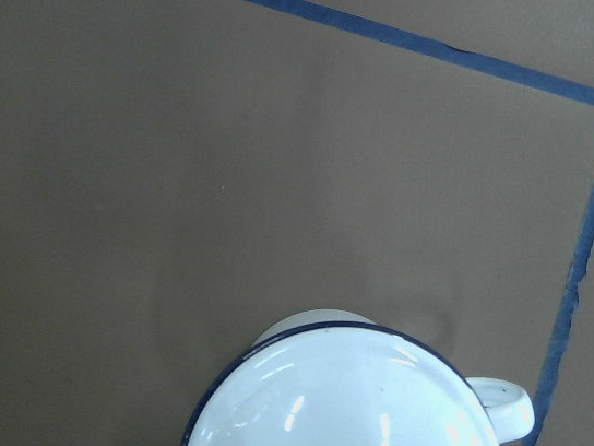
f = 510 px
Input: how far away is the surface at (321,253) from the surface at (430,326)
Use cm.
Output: 7.1 cm
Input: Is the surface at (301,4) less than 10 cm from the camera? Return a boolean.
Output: False
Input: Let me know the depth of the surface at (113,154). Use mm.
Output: 277 mm
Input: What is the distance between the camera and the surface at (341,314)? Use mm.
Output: 268 mm
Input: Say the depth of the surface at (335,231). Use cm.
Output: 27.4 cm
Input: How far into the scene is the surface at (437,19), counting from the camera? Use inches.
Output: 11.0 in
